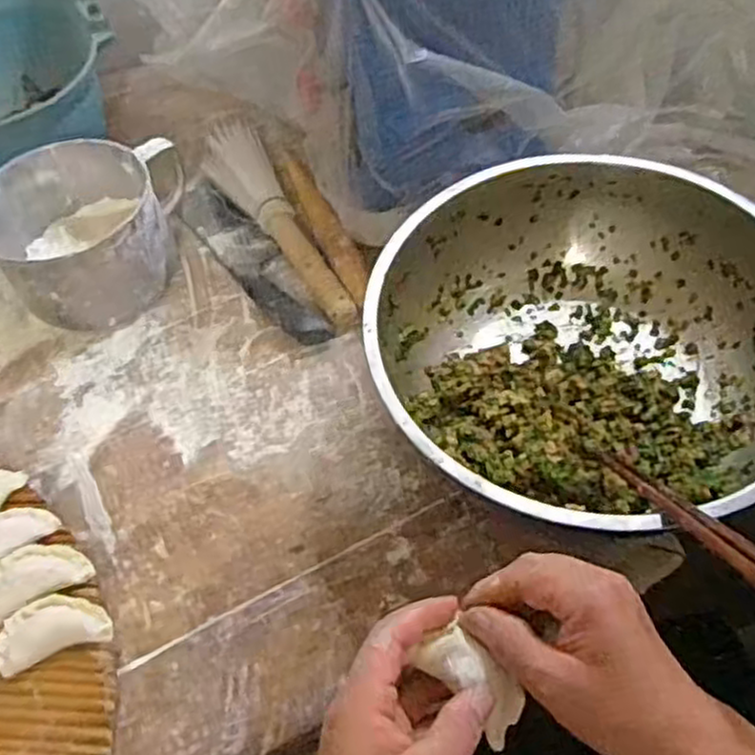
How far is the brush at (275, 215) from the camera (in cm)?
68.9
